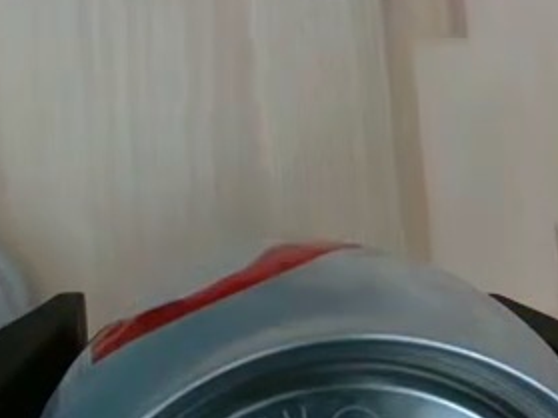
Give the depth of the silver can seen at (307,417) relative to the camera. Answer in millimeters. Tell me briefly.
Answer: The silver can seen at (307,417) sits 77 mm from the camera.
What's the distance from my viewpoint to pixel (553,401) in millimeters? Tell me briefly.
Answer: The z-distance from the camera to pixel (553,401) is 78 mm.
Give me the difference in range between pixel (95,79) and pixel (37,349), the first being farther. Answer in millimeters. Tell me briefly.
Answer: From the viewpoint, pixel (95,79) is farther than pixel (37,349) by approximately 125 mm.
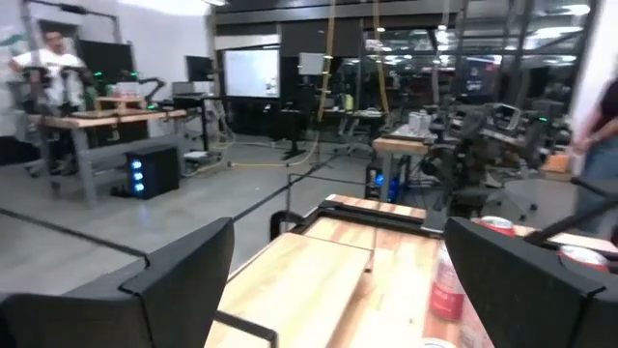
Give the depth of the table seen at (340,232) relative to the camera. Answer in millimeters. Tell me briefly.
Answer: The table seen at (340,232) sits 796 mm from the camera.
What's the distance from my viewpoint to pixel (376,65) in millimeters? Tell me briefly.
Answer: The z-distance from the camera to pixel (376,65) is 3722 mm.
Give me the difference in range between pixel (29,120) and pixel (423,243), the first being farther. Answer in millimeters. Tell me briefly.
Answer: From the viewpoint, pixel (29,120) is farther than pixel (423,243) by approximately 2125 mm.
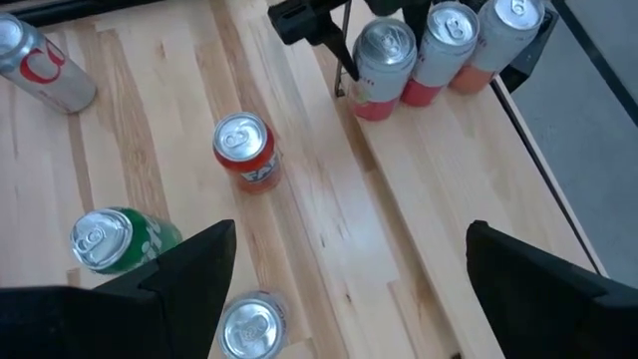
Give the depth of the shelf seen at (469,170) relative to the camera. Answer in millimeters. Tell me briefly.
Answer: The shelf seen at (469,170) sits 420 mm from the camera.
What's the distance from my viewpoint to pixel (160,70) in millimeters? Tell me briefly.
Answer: The z-distance from the camera to pixel (160,70) is 483 mm.
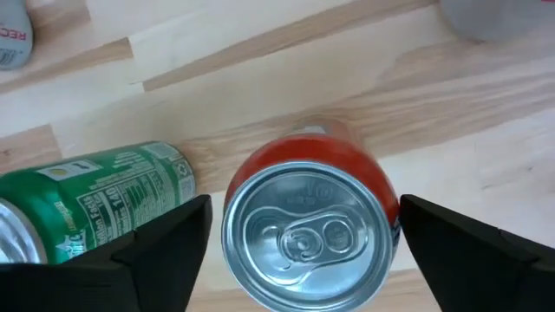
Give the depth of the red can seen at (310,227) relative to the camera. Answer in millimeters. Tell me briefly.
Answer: The red can seen at (310,227) sits 87 mm from the camera.
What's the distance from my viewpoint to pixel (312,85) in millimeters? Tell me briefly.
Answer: The z-distance from the camera to pixel (312,85) is 187 mm.
